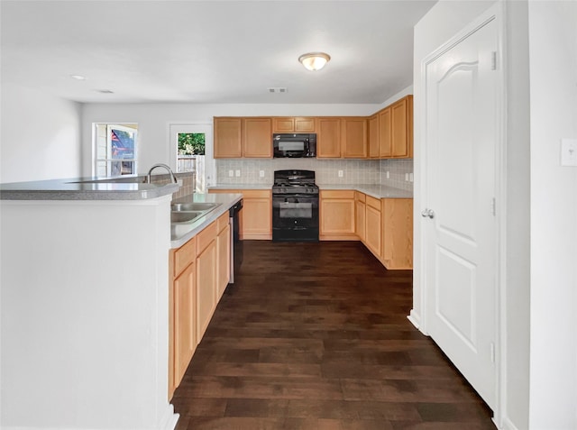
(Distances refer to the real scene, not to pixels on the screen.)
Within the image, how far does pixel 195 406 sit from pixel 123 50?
11.1 ft

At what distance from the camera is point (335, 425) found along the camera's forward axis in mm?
1556

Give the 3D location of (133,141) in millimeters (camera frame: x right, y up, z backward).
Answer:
(-2922, 1397, -6590)

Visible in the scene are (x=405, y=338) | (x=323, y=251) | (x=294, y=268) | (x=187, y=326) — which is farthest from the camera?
(x=323, y=251)

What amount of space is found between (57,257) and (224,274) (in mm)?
1719

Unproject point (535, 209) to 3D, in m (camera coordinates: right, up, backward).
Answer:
(0.97, 0.02, -1.37)

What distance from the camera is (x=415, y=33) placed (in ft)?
9.00

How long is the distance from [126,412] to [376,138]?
4.89 metres

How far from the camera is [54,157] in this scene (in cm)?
561

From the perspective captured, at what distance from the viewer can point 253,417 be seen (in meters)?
1.60

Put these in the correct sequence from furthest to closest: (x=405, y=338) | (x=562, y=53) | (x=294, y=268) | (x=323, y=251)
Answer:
1. (x=323, y=251)
2. (x=294, y=268)
3. (x=405, y=338)
4. (x=562, y=53)

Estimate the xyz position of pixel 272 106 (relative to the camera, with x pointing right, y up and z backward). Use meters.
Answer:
(-0.28, 1.89, -6.11)

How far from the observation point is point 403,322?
265 centimetres

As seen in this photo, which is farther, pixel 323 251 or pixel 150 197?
pixel 323 251

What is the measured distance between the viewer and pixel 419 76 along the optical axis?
99.9 inches

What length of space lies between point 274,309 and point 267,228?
301 cm

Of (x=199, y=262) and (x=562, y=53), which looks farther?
(x=199, y=262)

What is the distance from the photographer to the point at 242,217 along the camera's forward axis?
5711mm

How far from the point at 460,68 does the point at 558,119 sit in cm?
73

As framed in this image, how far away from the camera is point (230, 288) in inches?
133

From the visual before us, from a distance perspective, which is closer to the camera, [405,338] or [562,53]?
[562,53]

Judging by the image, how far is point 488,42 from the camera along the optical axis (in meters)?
1.64

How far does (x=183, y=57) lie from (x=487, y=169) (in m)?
3.20
